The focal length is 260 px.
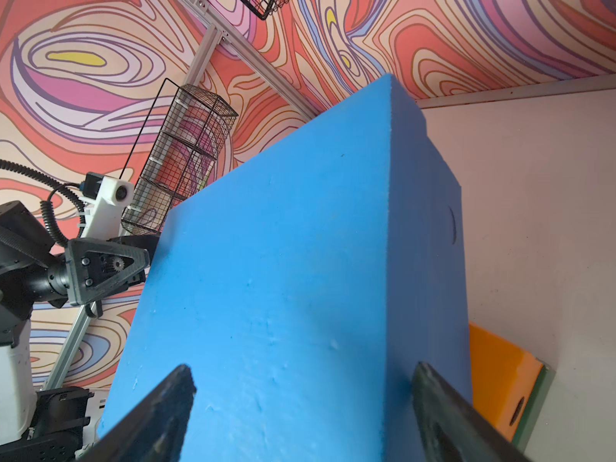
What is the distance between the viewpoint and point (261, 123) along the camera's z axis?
851 mm

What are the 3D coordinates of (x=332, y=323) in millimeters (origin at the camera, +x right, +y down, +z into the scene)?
(11, 39, 117)

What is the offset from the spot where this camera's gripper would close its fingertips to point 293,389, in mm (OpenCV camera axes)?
(-7, 17, 23)

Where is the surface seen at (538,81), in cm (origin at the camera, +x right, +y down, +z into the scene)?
(38.8, -23.5, 43.9)

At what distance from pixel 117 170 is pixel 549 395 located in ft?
2.949

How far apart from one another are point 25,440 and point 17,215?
0.350m

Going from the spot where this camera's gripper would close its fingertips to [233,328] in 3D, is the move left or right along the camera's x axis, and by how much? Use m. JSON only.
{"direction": "left", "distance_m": 0.048}

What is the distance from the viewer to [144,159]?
26.58 inches

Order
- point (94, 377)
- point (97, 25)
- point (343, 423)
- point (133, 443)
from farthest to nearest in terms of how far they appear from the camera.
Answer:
point (94, 377), point (97, 25), point (343, 423), point (133, 443)

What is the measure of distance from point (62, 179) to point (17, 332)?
39.5cm

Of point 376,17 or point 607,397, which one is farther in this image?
point 376,17

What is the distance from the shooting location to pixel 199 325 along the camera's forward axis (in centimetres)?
20.0

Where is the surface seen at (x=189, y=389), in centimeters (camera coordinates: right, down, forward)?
(-4.2, 5.3, 9.2)

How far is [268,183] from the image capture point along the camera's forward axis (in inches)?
7.95

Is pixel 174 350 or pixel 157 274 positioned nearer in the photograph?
pixel 174 350

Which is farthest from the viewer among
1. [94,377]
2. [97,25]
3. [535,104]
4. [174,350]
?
[94,377]

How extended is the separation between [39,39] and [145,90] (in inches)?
7.62

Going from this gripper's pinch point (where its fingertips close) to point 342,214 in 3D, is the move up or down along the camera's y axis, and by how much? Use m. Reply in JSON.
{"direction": "up", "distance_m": 0.058}

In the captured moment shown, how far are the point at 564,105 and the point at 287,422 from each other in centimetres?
56.3

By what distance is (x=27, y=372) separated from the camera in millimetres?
384

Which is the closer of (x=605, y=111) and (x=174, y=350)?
(x=174, y=350)

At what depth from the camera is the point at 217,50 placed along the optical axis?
28.54 inches

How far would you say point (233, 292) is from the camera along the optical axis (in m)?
0.182

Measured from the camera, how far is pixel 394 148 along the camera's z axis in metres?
0.131

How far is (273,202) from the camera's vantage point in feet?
0.613

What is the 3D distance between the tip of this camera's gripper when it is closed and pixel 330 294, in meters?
0.037

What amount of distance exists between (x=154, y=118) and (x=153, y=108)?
2.3 centimetres
